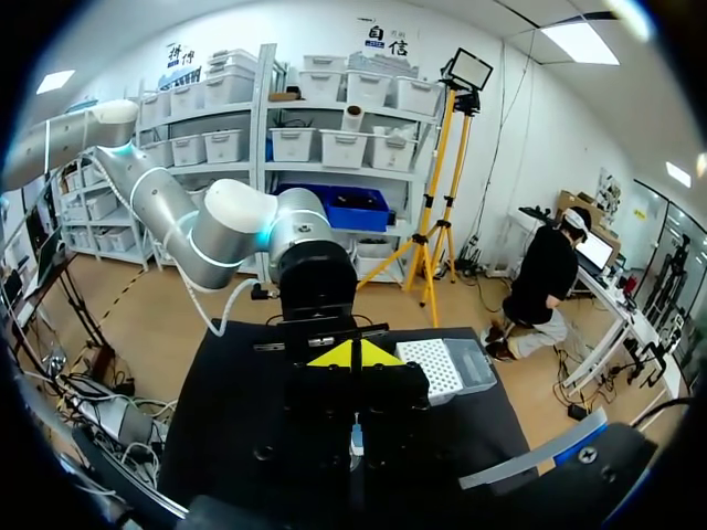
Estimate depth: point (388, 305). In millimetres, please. 1780 mm
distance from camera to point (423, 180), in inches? 58.7 in
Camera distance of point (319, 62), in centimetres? 111.0 cm
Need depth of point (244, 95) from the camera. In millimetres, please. 1237 mm
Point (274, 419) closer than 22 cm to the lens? no
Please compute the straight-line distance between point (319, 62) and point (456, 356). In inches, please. 67.0 in
